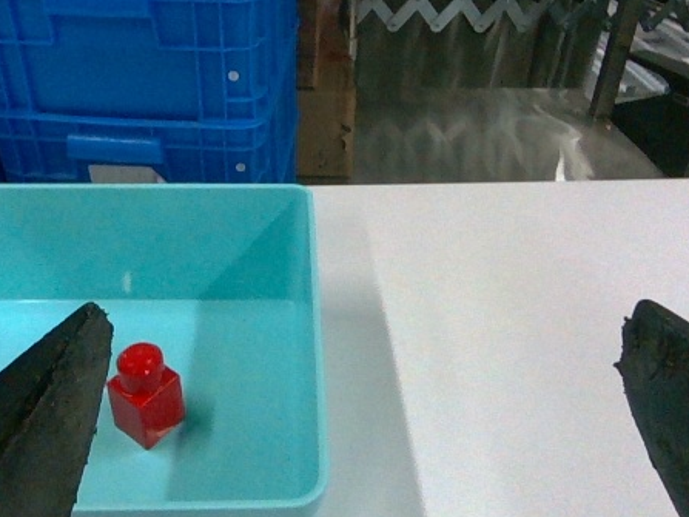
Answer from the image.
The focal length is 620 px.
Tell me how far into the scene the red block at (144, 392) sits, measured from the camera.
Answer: 35.1 cm
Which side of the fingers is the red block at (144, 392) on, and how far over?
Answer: left 10.0 cm
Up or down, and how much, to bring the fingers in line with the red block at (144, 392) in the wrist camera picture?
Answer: down 21.1 cm
